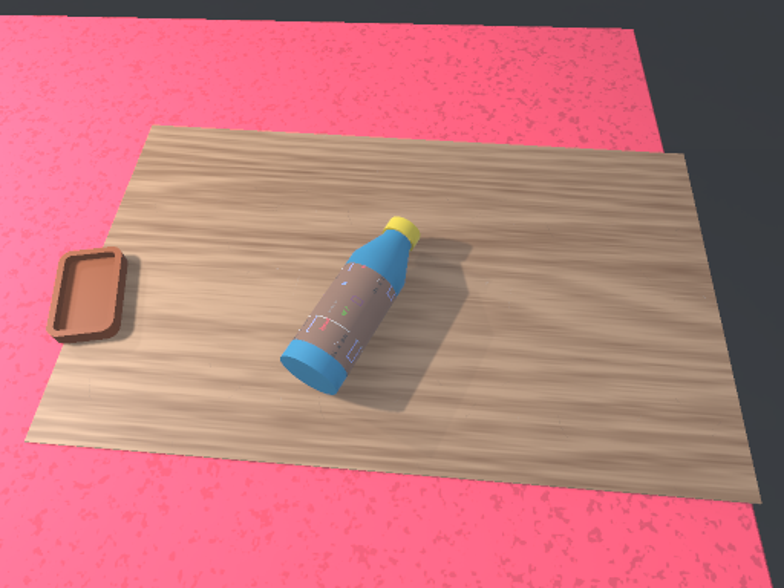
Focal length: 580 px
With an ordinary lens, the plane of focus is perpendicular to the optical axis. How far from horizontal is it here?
30 deg
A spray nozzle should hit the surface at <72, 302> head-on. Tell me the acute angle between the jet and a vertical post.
1 deg
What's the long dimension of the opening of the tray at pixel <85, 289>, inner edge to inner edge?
3 inches
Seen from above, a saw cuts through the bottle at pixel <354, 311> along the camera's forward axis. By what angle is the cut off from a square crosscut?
61 deg
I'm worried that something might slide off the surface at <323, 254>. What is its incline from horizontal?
0 deg
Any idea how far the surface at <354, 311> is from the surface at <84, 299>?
9 inches
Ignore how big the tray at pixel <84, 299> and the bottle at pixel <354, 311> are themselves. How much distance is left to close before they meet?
6 inches
